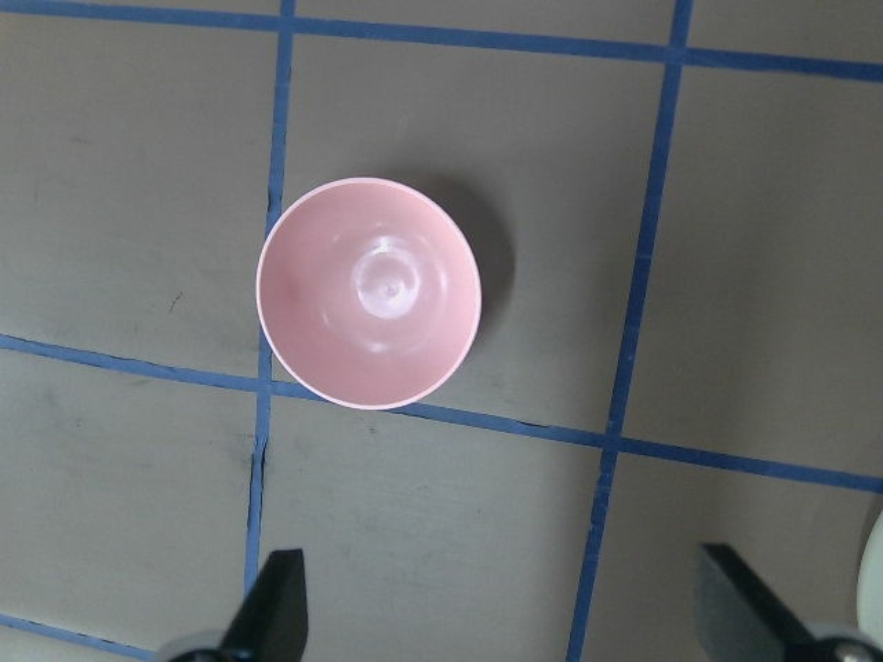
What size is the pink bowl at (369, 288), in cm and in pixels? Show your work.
Real size ≈ 13.5 cm
Edge pixels: (369, 178), (369, 408)
Apparent size = 408 - 178 = 230 px
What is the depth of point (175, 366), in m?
0.46
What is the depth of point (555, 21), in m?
0.38
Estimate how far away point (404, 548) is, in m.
0.45
